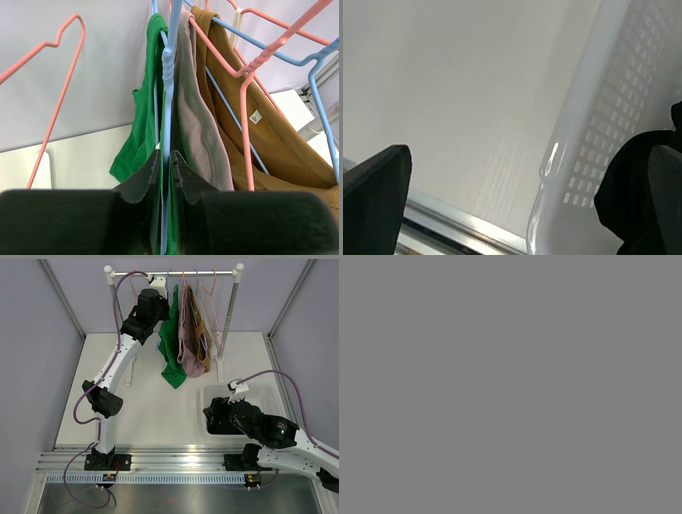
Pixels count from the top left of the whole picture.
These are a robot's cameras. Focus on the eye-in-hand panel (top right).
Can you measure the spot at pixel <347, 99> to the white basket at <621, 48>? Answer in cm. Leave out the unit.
29.7
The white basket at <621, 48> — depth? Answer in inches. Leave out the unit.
11.3
